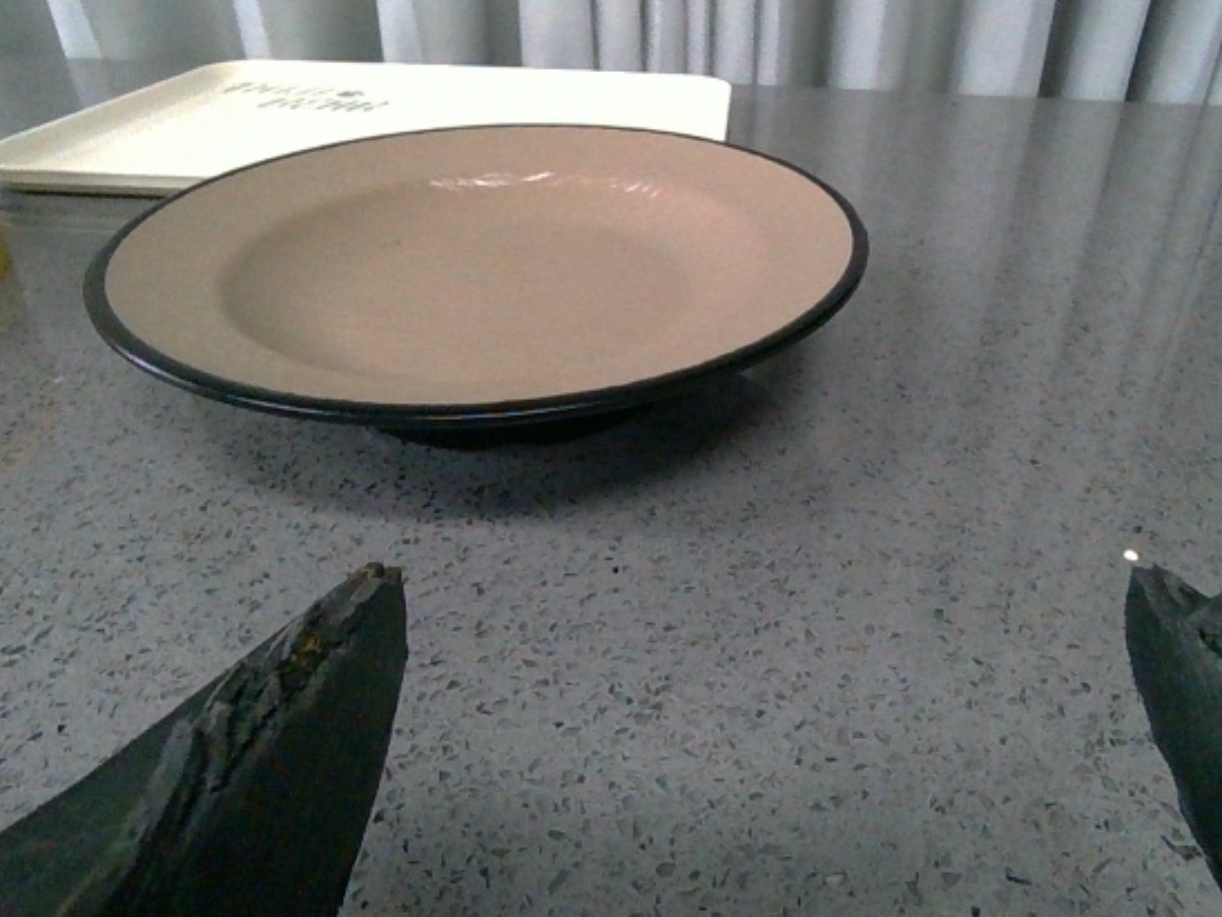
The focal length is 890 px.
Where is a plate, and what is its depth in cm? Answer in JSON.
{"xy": [511, 275], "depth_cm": 30.7}
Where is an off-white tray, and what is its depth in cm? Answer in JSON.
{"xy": [215, 119], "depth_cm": 57.4}
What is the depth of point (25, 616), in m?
0.193
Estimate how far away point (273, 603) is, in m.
0.197
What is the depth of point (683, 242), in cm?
31.2
